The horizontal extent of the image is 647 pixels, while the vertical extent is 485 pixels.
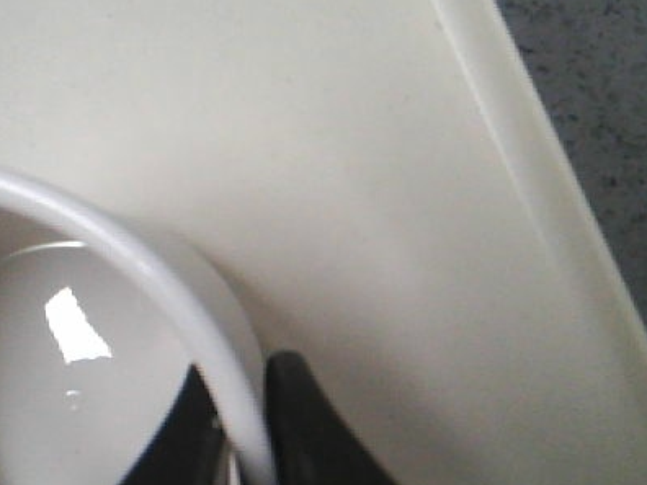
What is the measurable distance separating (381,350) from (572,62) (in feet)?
0.278

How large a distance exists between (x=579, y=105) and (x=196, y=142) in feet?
0.307

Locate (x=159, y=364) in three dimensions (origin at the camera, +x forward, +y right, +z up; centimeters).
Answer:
(17.6, -3.6, -2.7)

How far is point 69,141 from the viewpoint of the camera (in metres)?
0.194

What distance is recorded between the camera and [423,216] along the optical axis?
0.645ft

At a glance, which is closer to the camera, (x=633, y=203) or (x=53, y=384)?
(x=53, y=384)

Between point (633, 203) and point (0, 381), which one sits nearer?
point (0, 381)

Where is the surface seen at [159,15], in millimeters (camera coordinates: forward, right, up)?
(198, -41, 57)

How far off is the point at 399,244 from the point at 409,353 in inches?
1.01

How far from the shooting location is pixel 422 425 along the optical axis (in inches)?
7.54

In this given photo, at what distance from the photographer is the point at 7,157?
19.3 centimetres

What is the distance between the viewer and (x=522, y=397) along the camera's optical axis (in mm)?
193

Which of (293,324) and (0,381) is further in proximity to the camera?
(293,324)

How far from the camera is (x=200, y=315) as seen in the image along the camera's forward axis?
9.6 centimetres

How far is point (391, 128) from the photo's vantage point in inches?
7.80

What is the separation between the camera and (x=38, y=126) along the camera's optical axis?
0.636ft

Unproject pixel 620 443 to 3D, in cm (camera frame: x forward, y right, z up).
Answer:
(19.3, 6.6, -4.5)

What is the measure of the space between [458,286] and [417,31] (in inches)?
2.49

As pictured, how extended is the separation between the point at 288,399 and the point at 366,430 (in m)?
0.096

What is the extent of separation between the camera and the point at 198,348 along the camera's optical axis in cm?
9.6
